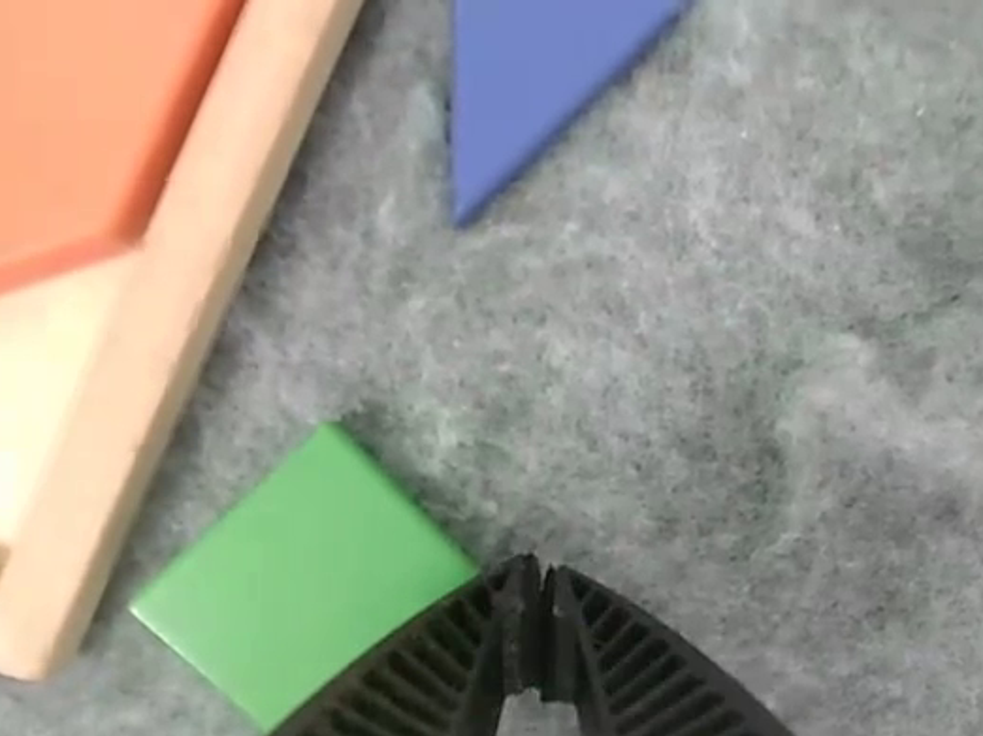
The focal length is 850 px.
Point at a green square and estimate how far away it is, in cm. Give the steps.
Position in the image: (298, 593)
Edge pixels: (205, 677), (403, 495)
Size in the image = sqrt((403 - 205)**2 + (677 - 495)**2) = 269 px
Actual size ~ 3.4 cm
Distance from the camera = focal length * actual size / size in the image = 850 * 3.4 / 269 = 10.7 cm
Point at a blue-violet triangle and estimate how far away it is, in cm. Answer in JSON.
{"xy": [535, 64], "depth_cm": 11.5}
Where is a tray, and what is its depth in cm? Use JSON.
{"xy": [166, 360], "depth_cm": 11.1}
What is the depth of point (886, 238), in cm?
13.0
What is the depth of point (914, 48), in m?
0.128
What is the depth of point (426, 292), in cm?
12.3
